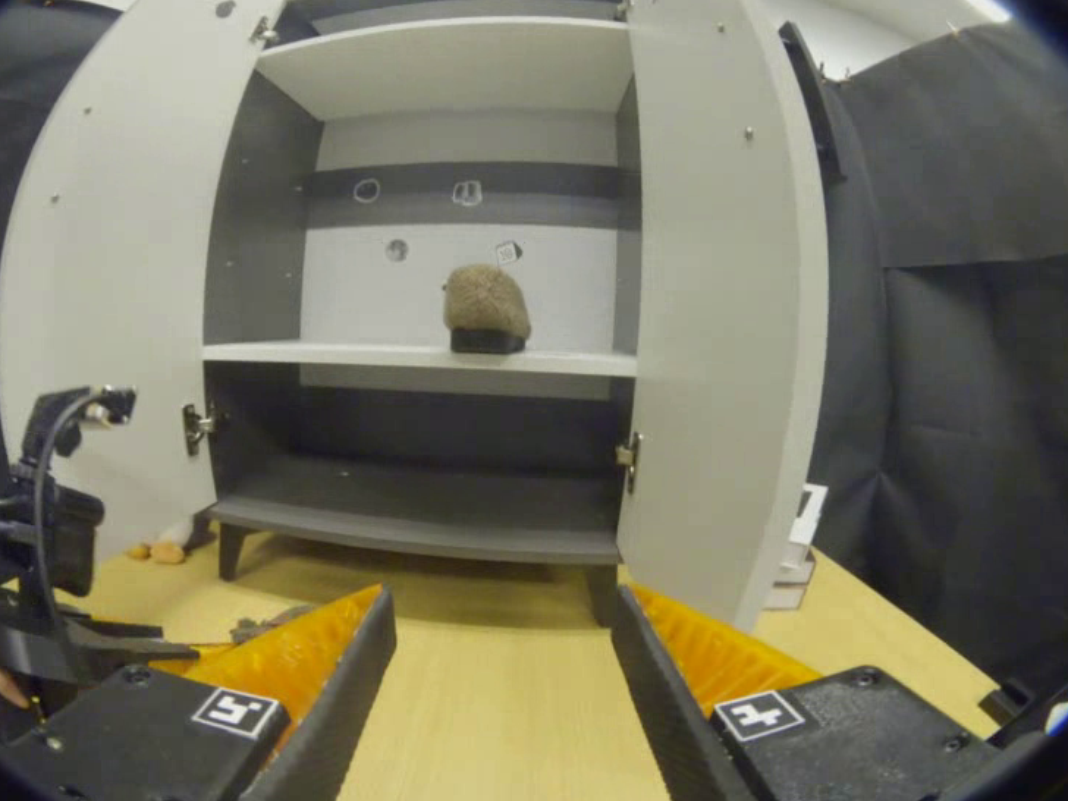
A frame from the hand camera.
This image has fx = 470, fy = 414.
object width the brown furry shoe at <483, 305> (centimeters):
6.8
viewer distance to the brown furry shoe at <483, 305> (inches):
14.7
